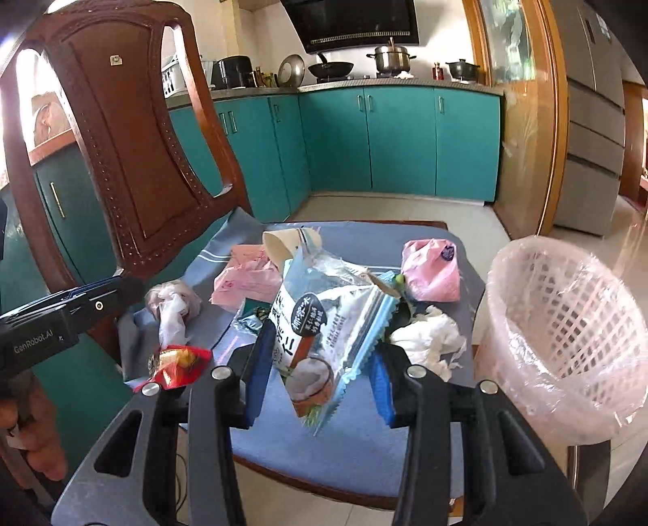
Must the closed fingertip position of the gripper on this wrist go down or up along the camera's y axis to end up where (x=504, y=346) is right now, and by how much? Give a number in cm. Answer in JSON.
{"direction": "down", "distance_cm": 3.2}

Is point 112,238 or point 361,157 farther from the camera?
point 361,157

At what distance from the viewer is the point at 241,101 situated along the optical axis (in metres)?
0.88

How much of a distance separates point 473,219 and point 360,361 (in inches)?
59.60

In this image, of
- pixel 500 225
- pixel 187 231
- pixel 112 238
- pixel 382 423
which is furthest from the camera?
pixel 500 225

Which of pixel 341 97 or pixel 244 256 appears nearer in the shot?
pixel 244 256

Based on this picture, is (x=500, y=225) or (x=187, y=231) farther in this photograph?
(x=500, y=225)

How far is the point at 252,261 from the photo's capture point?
301mm

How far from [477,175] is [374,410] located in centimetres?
158.7

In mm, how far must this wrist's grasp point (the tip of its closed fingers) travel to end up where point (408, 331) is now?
93

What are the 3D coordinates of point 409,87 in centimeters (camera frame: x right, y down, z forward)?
(51.1, -100.5, 110.4)

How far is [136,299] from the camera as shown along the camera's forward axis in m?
0.13

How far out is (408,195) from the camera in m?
1.53

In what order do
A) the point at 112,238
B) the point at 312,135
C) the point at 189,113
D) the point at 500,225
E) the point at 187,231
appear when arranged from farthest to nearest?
1. the point at 312,135
2. the point at 500,225
3. the point at 189,113
4. the point at 187,231
5. the point at 112,238

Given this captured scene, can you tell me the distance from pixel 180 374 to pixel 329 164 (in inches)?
62.12

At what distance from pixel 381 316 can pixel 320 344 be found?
2.8 cm

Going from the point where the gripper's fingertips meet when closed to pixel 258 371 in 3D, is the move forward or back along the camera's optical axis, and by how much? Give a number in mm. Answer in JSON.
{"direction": "back", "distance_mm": 46}

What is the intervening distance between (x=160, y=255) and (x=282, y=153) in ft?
3.71

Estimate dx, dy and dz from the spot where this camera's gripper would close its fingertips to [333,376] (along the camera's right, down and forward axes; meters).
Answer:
(0.004, 0.009, -0.036)

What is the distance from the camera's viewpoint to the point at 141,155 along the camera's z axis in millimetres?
276

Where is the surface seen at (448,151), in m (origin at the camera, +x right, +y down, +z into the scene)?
(0.772, -0.669, 1.256)

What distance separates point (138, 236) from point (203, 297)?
13.4 centimetres

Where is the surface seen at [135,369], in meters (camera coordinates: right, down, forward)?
(-0.224, 0.130, 0.220)

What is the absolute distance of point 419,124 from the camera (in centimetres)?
122.4

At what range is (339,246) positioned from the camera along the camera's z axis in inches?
15.24

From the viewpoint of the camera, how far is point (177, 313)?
0.845 ft

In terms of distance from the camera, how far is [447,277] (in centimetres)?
22.5
